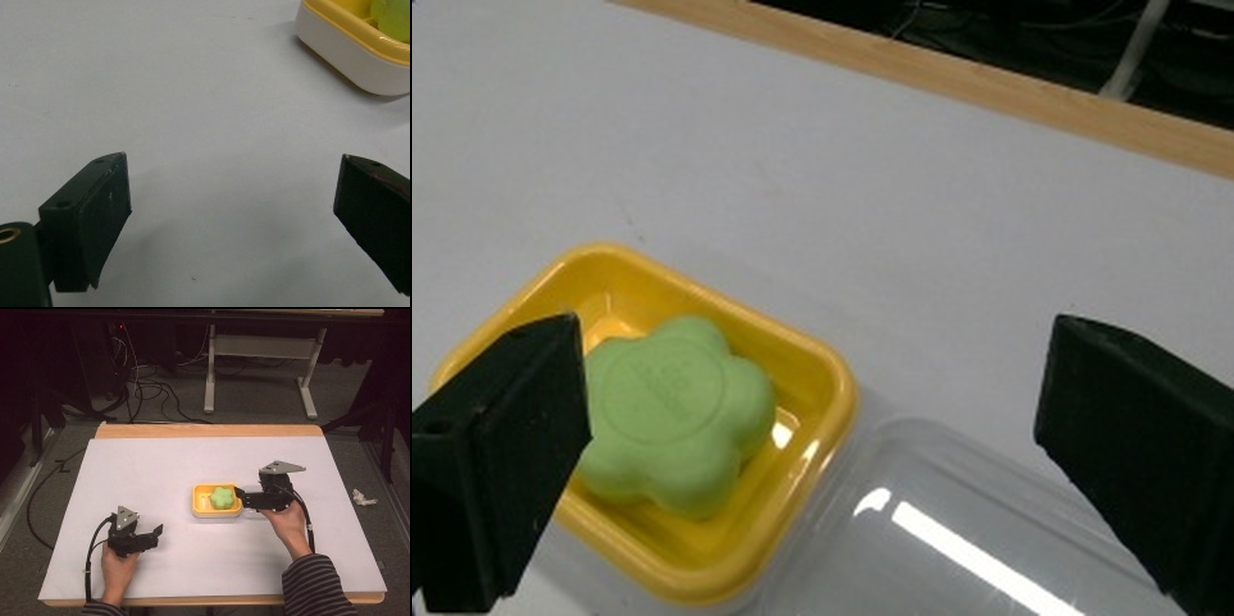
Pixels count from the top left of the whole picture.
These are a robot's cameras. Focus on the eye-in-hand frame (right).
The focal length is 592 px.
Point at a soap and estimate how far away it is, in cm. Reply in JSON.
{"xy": [671, 413], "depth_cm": 17.5}
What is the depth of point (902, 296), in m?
0.255
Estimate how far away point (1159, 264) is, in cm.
26.0
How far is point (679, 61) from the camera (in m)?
0.383
